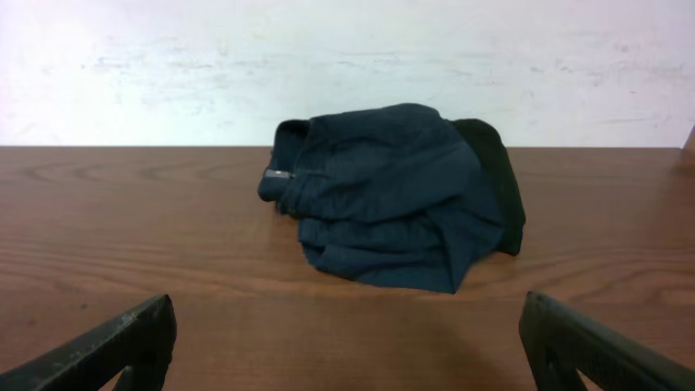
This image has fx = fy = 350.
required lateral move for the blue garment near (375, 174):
right
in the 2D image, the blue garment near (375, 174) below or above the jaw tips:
above
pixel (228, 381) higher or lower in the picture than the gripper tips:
lower
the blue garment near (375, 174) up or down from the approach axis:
down
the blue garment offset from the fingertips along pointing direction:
12 inches
